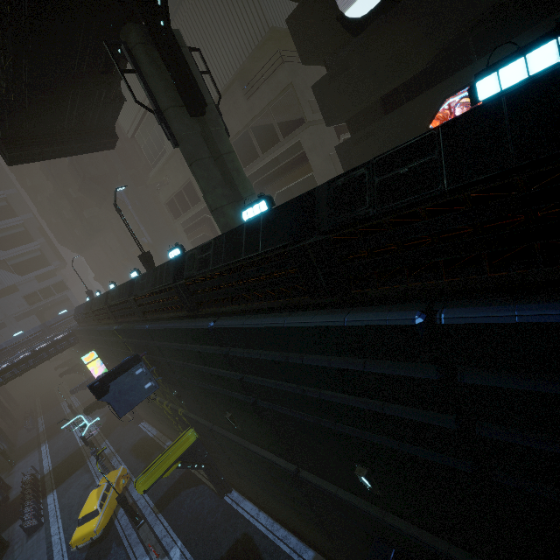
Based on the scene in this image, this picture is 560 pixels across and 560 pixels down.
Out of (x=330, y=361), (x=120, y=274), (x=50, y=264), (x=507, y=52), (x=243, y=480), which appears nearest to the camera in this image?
(x=330, y=361)

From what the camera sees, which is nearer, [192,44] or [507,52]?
[507,52]

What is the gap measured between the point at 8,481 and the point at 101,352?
856 inches

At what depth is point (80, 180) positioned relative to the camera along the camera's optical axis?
40500mm

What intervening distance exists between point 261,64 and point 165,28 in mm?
14176

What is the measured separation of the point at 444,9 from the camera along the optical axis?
9734 mm

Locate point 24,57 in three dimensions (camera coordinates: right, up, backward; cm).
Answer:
(-970, 844, -1061)

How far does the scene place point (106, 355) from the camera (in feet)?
83.0

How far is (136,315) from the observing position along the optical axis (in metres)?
14.5

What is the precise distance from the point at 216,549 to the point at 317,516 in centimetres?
837

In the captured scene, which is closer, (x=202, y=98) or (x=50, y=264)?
(x=202, y=98)

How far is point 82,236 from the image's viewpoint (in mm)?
57875

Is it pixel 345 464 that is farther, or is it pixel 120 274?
pixel 120 274

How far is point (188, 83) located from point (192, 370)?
34.2 ft

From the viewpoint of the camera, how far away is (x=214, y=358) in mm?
9070

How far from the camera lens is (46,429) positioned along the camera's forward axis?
41.7 m

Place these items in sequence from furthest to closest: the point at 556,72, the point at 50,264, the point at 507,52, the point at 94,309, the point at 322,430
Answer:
the point at 50,264 > the point at 94,309 > the point at 507,52 > the point at 322,430 > the point at 556,72

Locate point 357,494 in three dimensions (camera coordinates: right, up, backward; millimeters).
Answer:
(2142, -5943, -7746)

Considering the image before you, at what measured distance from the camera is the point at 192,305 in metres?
9.58

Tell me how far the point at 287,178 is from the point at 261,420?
1828 centimetres

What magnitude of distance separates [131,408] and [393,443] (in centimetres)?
1307

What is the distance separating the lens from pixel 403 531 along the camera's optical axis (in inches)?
267

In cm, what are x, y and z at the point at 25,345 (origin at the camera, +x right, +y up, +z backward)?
(-3705, -950, -4081)
